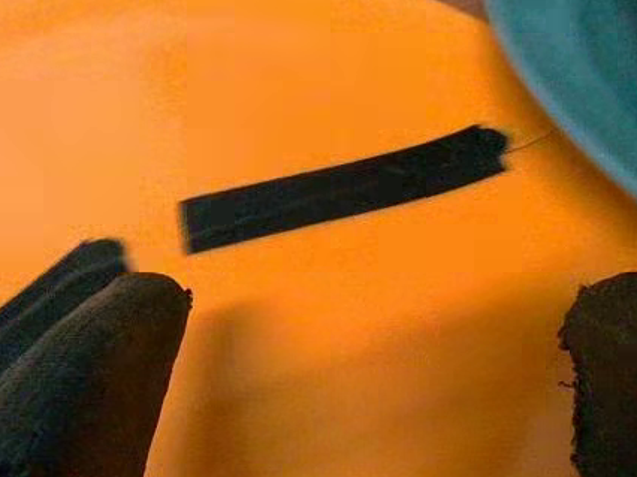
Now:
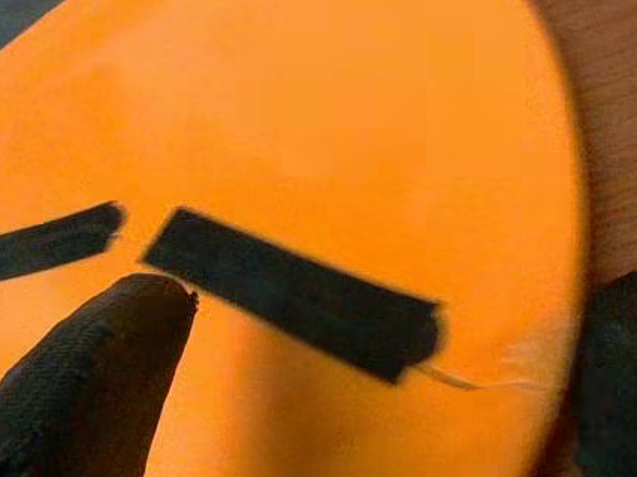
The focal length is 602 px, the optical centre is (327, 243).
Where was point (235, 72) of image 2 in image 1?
[79, 190]
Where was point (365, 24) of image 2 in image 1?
[236, 159]
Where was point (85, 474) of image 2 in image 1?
on the gripper
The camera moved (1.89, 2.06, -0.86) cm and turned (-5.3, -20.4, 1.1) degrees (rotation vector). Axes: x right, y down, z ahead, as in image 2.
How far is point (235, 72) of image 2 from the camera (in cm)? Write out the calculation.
Match in image 1: (79, 190)
Lens distortion: small
With the camera's turn undone = (79, 190) rotated by (5.3, 20.4, -1.1) degrees = (303, 141)
Shift in y = 141 - 72 = 69 px
Pixels from centre = 141 - 243 = -102 px
Depth = (focal length × move down - pixels from centre × move ahead) / shift = (602 × 2.06 - (-102) × (-0.86)) / 69 = (1240.12 - 87.72) / 69 = 1152.4 / 69 = 16.7 cm
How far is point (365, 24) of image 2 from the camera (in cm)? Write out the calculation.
Match in image 1: (236, 159)
Lens distortion: small
With the camera's turn undone = (236, 159) rotated by (5.3, 20.4, -1.1) degrees = (451, 99)
Shift in x = 451 - 365 = 86 px
Pixels from centre = 451 - 327 = 124 px
Depth = (focal length × move right - pixels from centre × move ahead) / shift = (602 × 1.89 - 124 × (-0.86)) / 86 = (1137.78 - (-106.64)) / 86 = 1244.42 / 86 = 14.5 cm
